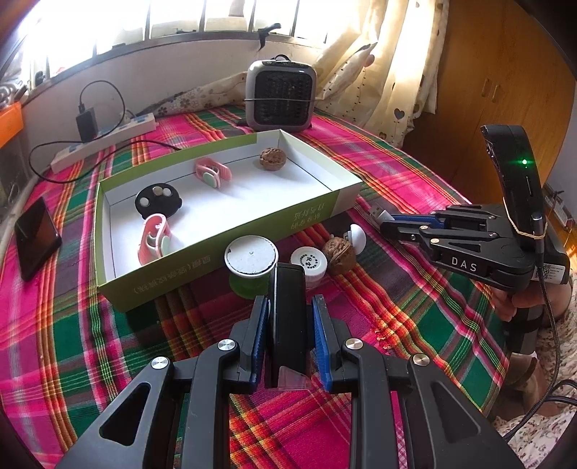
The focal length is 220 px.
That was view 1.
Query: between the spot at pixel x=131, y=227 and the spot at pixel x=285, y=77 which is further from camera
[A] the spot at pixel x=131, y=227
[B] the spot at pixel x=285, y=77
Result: B
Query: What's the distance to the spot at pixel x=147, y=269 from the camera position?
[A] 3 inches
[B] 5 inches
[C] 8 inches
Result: B
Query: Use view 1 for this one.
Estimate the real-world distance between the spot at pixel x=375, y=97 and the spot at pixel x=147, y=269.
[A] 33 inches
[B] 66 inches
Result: A
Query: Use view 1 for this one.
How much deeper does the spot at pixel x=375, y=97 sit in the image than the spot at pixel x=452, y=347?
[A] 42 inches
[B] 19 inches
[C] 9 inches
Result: B
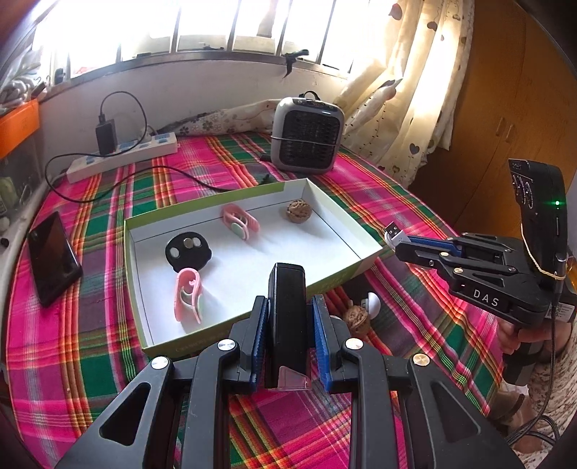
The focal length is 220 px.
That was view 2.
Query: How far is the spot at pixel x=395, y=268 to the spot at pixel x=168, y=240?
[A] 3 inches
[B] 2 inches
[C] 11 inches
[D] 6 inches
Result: C
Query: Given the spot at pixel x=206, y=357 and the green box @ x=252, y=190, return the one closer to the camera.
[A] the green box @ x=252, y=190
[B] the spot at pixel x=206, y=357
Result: B
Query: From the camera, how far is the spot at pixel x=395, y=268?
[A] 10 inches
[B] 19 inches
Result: A
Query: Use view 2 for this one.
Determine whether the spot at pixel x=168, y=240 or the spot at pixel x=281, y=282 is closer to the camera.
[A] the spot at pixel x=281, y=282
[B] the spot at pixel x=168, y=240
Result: A
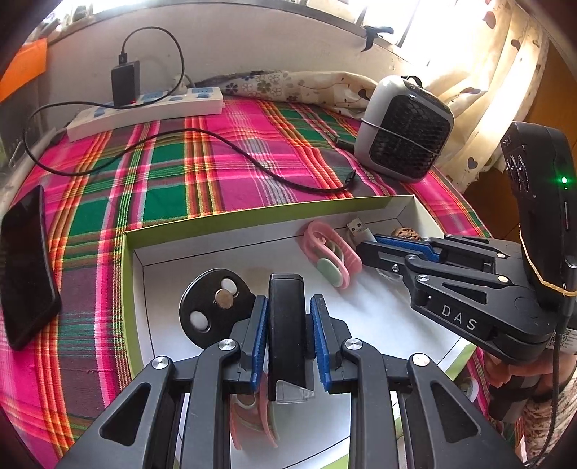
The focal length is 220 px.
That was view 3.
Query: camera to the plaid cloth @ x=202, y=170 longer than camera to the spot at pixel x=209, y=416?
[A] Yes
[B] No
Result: A
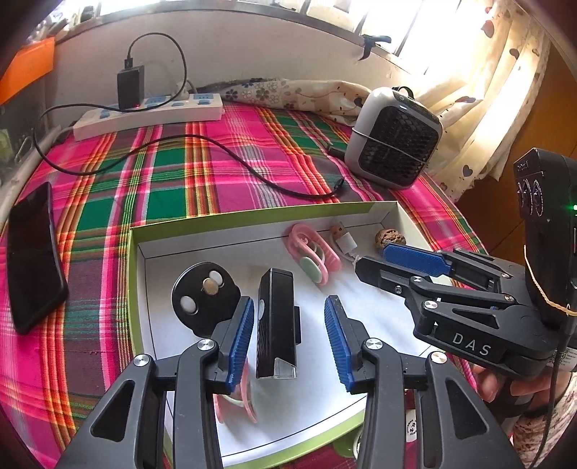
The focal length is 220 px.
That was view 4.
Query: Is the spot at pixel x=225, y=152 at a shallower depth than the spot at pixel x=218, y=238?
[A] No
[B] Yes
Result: A
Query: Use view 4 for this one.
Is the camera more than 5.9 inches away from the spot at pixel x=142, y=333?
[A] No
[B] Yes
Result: A
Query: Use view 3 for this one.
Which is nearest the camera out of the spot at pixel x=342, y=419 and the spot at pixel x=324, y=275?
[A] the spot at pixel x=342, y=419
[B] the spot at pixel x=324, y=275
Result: A
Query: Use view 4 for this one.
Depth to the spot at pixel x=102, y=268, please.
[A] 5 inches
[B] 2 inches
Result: A
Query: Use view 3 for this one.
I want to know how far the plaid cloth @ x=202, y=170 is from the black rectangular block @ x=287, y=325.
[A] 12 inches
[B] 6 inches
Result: B
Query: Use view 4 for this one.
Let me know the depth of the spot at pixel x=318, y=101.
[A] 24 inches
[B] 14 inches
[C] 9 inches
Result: B
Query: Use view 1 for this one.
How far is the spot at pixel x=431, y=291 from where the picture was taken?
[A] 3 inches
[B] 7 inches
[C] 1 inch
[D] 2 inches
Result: B
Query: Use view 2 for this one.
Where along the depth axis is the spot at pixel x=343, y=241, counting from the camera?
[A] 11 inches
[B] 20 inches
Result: A
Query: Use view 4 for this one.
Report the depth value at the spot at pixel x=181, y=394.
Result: 2 inches
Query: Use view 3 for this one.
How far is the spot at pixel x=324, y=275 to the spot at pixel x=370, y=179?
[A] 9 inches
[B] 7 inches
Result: B
